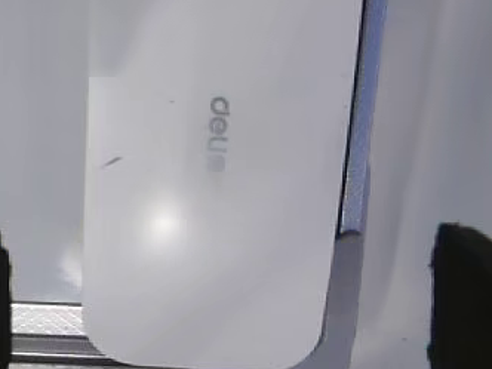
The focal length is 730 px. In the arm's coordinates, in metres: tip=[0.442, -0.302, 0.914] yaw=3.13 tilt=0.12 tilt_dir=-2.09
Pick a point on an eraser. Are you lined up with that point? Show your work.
Eraser: pixel (223, 89)
Spot straight below the gripper: (201, 157)
Offset right in the image ≈ 0.005 m
Offset up in the image ≈ 0.016 m
Image right, in the arm's axes = (cos(yaw), sin(yaw)) = (cos(3.13), sin(3.13)) = (-1.000, 0.012)
Image up, in the arm's axes = (-sin(yaw), cos(yaw)) = (-0.012, -1.000)
Move = offset right × image right + offset up × image up = 0.005 × (-1.000, 0.012) + 0.016 × (-0.012, -1.000) = (-0.005, -0.016) m
Goal = tip + move = (0.442, -0.302) + (-0.005, -0.016) = (0.437, -0.318) m
Distance to move = √((-0.005)² + (-0.016)²) = 0.017 m
Lined up (within 0.02 m)? 0.017 < 0.02, so yes
